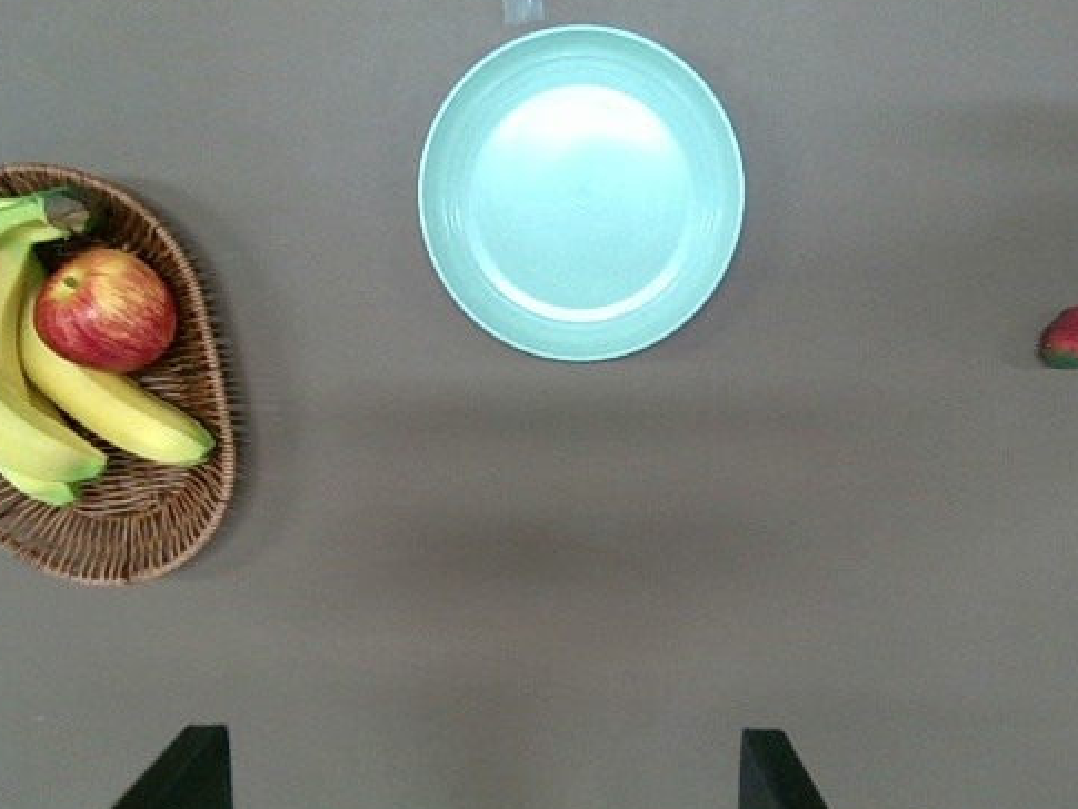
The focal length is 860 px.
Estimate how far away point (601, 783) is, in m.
0.640
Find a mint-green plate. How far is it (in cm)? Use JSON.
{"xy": [583, 165], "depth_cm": 53.3}
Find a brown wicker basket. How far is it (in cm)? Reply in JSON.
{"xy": [143, 521], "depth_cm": 60.1}
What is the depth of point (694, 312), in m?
0.531
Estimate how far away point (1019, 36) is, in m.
0.506
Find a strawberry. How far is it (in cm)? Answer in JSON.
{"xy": [1072, 343], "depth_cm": 52.6}
